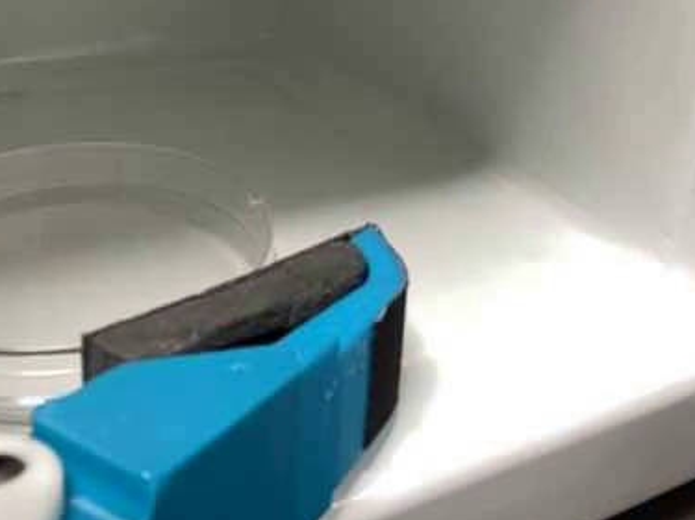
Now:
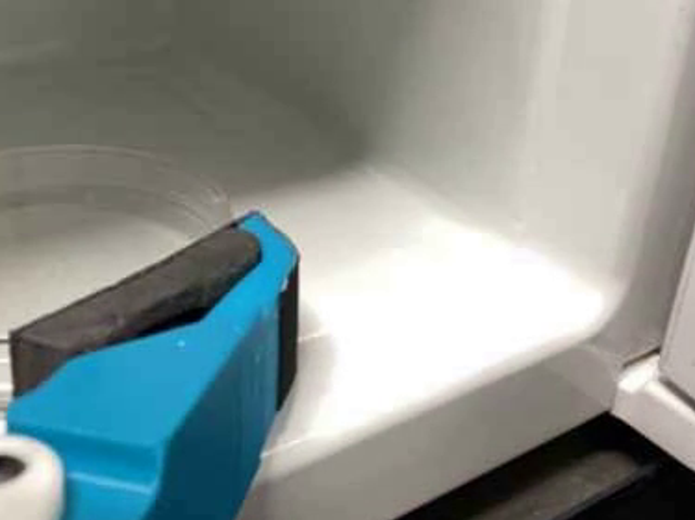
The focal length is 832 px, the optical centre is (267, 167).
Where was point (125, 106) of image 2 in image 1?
[232, 100]
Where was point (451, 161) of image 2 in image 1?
[588, 172]
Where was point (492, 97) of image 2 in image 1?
[644, 104]
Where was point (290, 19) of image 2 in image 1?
[408, 16]
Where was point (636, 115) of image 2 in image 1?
out of view
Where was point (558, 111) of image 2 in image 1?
out of view
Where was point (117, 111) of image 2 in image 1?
[225, 106]
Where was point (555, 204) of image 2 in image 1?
out of view
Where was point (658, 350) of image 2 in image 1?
out of view
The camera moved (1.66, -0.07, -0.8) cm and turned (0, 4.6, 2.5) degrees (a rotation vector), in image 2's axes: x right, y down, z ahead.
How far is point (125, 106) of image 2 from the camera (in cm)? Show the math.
In image 1: (232, 100)
Lens distortion: small
With the camera's turn undone = (232, 100) rotated by (0, -4.6, -2.5) degrees = (162, 103)
Shift in x = 162 − 125 = 37 px
Pixels from centre = 162 − 267 = -105 px
Depth = (focal length × move right − pixels from centre × move ahead) ÷ shift = (832 × 1.66 − (-105) × (-0.8)) ÷ 37 = (1381.12 − 84) ÷ 37 = 1297.12 ÷ 37 = 35.1 cm
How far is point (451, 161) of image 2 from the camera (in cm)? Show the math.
In image 1: (588, 172)
Lens distortion: small
With the camera's turn undone = (588, 172) rotated by (0, -4.6, -2.5) degrees = (513, 160)
Shift in x = 513 − 451 = 62 px
Pixels from centre = 513 − 267 = 246 px
Depth = (focal length × move right − pixels from centre × move ahead) ÷ shift = (832 × 1.66 − 246 × (-0.8)) ÷ 62 = (1381.12 − (-196.8)) ÷ 62 = 1577.92 ÷ 62 = 25.5 cm
